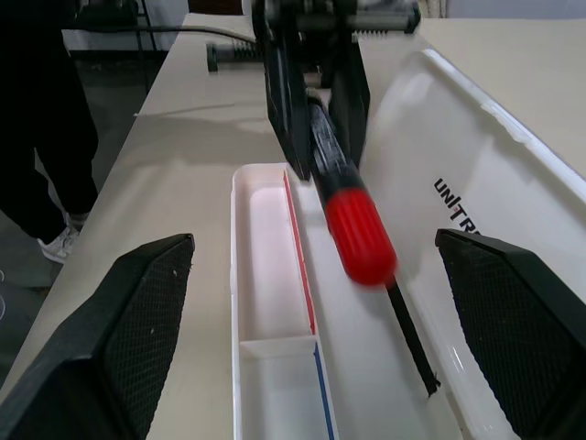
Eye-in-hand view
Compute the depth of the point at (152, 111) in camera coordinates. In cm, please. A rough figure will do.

I'd say 36cm.

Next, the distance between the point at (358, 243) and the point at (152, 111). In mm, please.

Approximately 310mm.

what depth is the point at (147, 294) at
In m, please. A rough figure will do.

I'd say 0.07m.

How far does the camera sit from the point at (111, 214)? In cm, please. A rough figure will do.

About 25cm.

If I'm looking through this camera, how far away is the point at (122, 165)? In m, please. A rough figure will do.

0.29m or so.

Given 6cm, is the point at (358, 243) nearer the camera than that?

no

